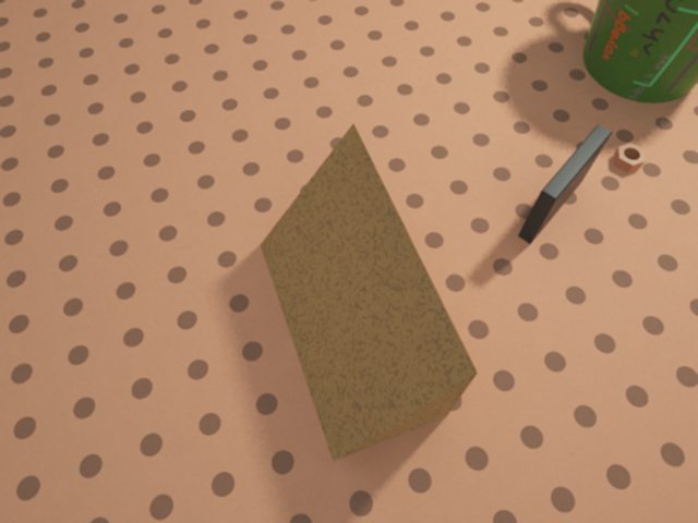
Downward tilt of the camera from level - 62°
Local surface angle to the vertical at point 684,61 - 5°
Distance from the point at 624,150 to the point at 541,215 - 10.0 cm
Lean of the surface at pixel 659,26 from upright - 4°
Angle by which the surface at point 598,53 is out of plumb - 6°
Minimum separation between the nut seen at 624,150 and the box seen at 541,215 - 2.7 cm
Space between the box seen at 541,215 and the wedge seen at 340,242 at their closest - 8.7 cm
